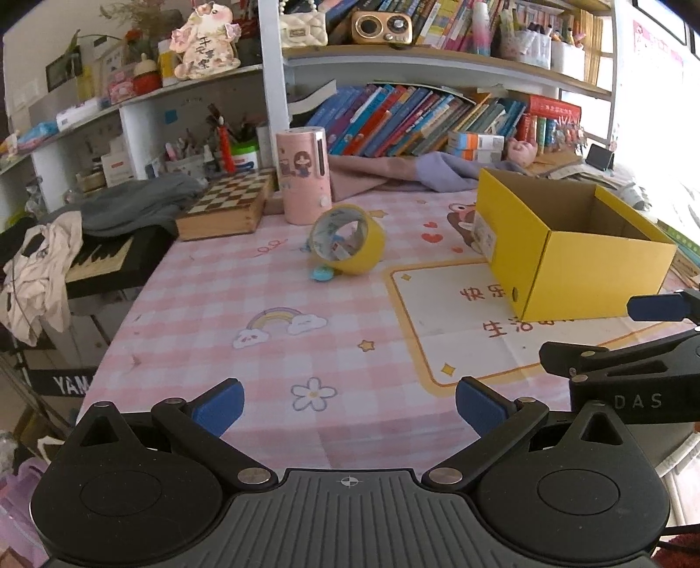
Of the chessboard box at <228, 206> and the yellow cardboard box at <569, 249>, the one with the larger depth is the chessboard box.
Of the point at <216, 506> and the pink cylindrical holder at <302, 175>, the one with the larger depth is the pink cylindrical holder at <302, 175>.
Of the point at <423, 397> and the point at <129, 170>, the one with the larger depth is the point at <129, 170>.
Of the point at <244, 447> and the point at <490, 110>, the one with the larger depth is the point at <490, 110>.
